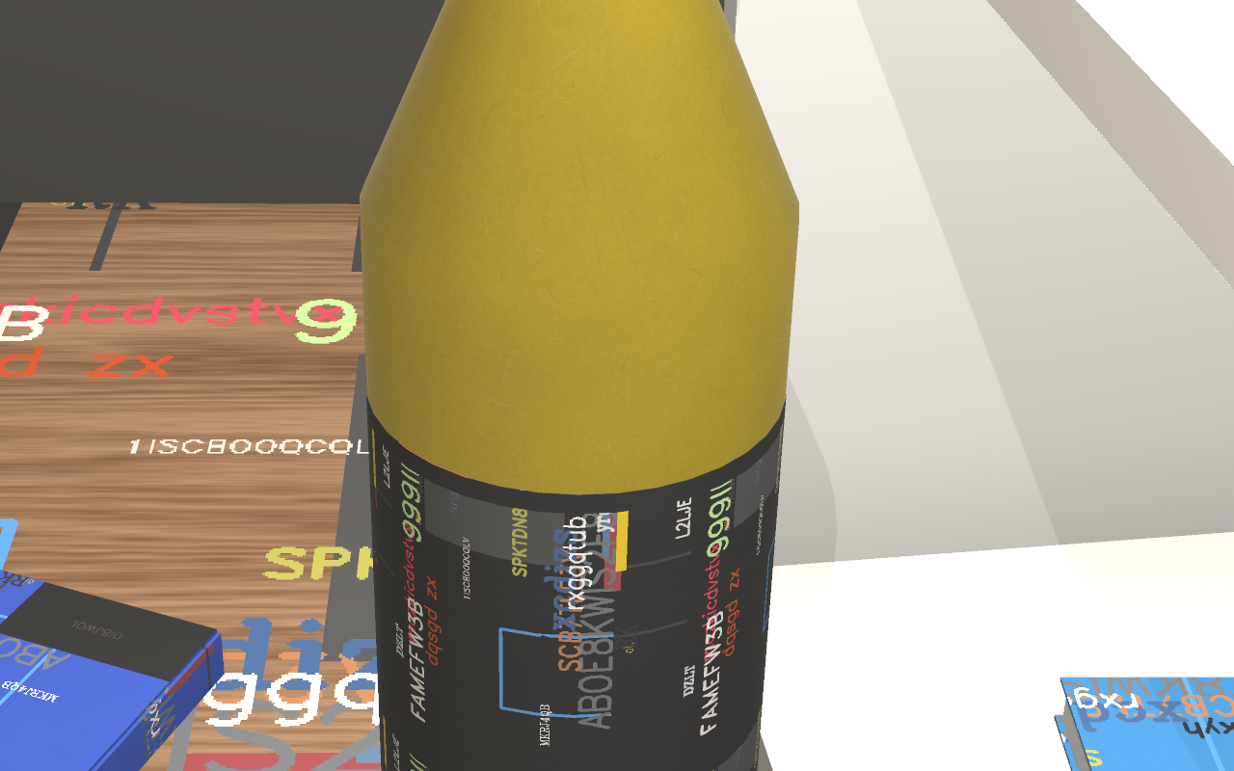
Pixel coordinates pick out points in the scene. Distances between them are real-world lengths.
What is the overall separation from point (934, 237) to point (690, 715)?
183 mm

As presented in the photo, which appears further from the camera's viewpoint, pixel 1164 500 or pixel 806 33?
pixel 1164 500

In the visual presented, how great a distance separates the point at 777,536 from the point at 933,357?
6.5 cm

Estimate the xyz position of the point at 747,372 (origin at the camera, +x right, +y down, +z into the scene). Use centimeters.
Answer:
(2.2, -0.2, 36.0)

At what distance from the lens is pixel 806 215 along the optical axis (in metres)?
0.52

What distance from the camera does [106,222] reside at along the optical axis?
76.9 centimetres

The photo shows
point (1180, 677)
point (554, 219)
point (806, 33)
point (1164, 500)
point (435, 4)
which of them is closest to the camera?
point (554, 219)

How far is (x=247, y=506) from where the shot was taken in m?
0.62

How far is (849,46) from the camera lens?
1.645 ft

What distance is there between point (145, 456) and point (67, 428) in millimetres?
30

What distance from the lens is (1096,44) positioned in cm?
28.1

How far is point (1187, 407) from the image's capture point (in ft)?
1.87

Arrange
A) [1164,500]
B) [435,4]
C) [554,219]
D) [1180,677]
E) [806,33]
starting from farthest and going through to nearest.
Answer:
[435,4] > [1164,500] > [1180,677] > [806,33] > [554,219]

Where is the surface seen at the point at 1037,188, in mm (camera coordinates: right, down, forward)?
(104, -49, 529)

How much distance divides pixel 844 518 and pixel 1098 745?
0.336 feet

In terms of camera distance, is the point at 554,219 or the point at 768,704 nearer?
the point at 554,219

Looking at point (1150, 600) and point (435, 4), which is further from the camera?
point (435, 4)

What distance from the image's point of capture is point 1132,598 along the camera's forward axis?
56.8 centimetres

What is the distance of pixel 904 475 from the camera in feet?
1.86

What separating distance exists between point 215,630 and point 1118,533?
0.803ft

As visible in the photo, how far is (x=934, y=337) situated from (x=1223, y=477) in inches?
3.94

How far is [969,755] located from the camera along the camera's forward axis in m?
0.51

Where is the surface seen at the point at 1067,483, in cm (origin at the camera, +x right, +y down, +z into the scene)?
(12.1, 2.6, 57.8)
